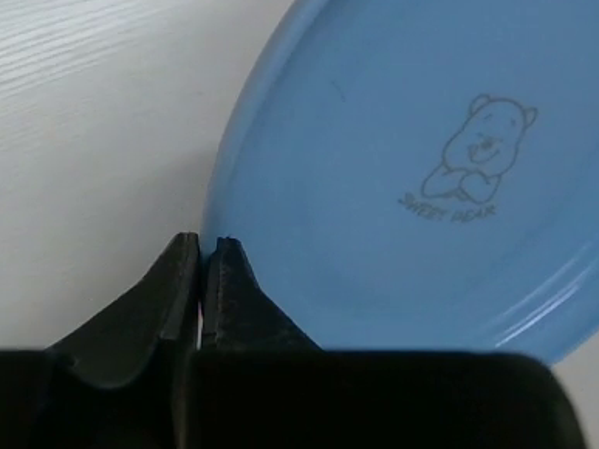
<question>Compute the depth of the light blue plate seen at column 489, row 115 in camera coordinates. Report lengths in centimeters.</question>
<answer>18.7cm</answer>
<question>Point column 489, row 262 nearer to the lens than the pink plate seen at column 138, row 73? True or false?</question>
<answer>not visible</answer>
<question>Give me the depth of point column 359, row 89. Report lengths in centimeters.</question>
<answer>16.0cm</answer>
